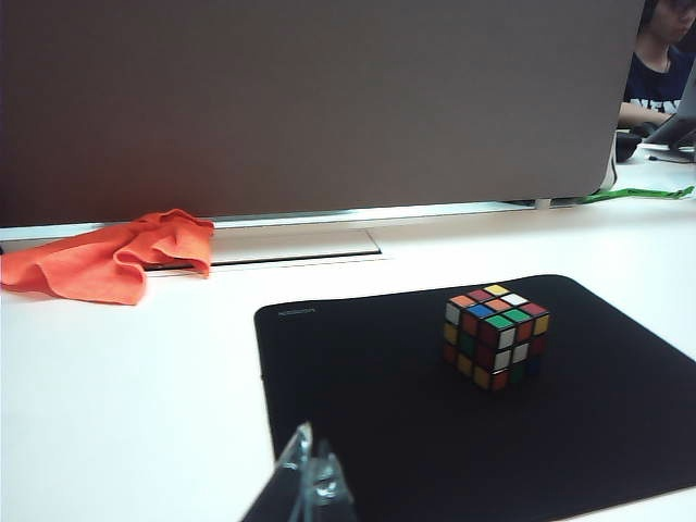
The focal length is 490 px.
tool tip to the cube seen at (496, 328), distance please
A rough figure will do. -> roughly 11 inches
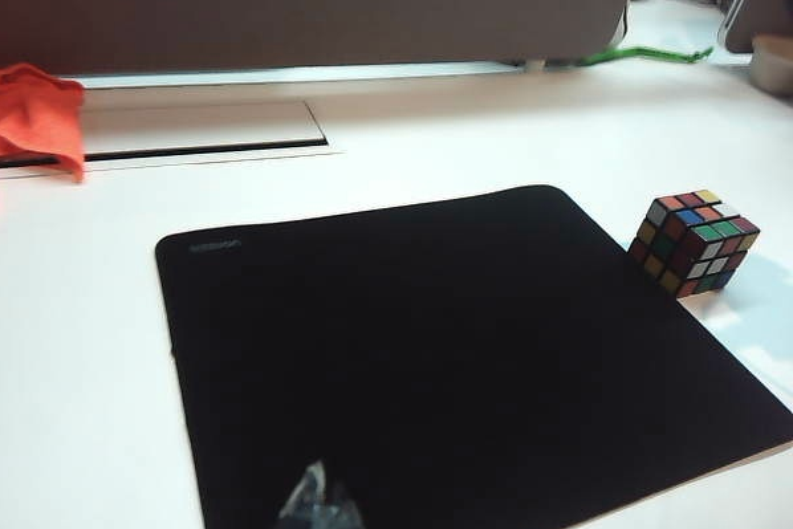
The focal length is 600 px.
tool tip to the cube, distance please
A rough figure will do. -> roughly 17 inches
